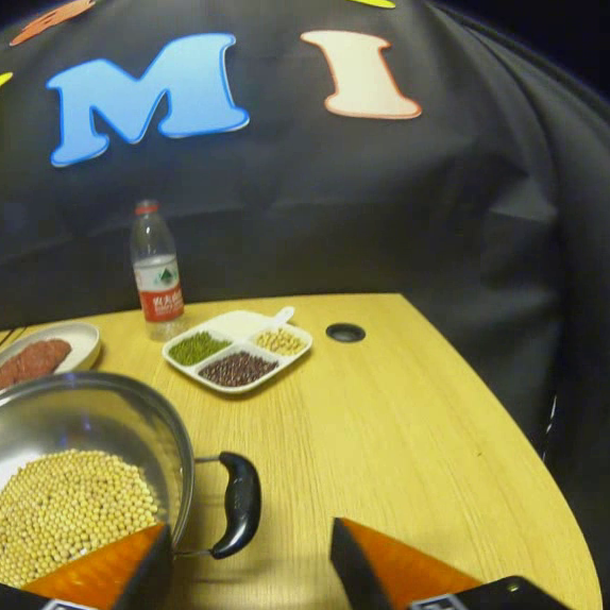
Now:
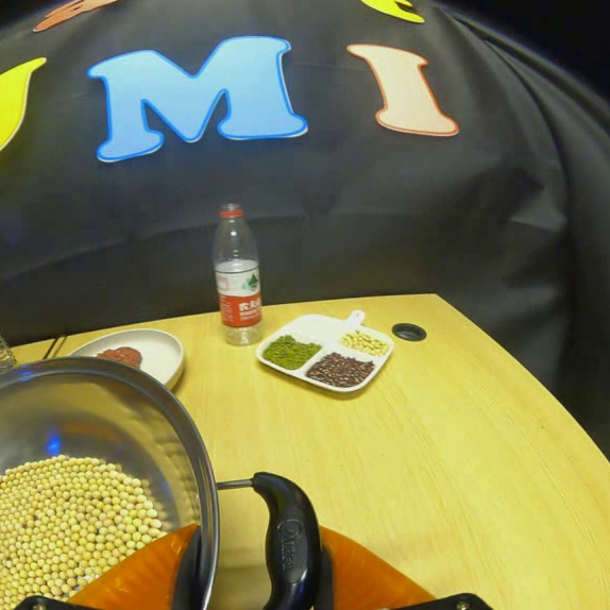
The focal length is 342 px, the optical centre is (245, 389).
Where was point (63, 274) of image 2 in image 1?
[23, 270]
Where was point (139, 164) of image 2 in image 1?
[88, 166]
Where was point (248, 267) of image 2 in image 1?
[162, 261]
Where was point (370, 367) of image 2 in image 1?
[272, 367]
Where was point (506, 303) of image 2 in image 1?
[485, 305]
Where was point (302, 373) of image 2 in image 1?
[195, 370]
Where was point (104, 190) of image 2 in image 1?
[57, 192]
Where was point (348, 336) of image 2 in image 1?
[266, 334]
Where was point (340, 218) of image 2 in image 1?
[283, 210]
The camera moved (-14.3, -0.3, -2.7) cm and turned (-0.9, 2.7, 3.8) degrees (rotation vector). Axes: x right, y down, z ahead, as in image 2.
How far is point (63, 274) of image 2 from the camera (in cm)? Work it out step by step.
In image 1: (23, 270)
Lens distortion: too large to triangulate
Estimated depth: about 53.3 cm
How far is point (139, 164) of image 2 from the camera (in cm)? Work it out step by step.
In image 1: (88, 166)
Lens distortion: too large to triangulate
Estimated depth: about 42.1 cm
